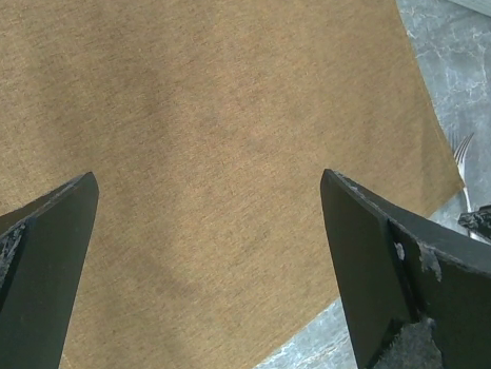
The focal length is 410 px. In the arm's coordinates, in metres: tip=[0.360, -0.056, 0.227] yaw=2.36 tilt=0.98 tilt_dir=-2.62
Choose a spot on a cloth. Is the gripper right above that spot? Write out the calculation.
Cloth: pixel (165, 35)
Spot straight below the gripper: (117, 163)
Error right in the image ≈ 0.041 m
Error up in the image ≈ 0.112 m
Image right, in the arm's axes = (cos(yaw), sin(yaw)) = (cos(2.36), sin(2.36)) = (-0.710, 0.704)
Image up, in the arm's axes = (-sin(yaw), cos(yaw)) = (-0.704, -0.710)
Move = error right · image right + error up · image up = 0.041 · (-0.710, 0.704) + 0.112 · (-0.704, -0.710) = (-0.108, -0.051) m
Goal = tip + move = (0.360, -0.056) + (-0.108, -0.051) = (0.252, -0.107) m
Distance to move = √((-0.108)² + (-0.051)²) = 0.119 m
Lined up (within 0.02 m)? 0.119 ≥ 0.02, so no
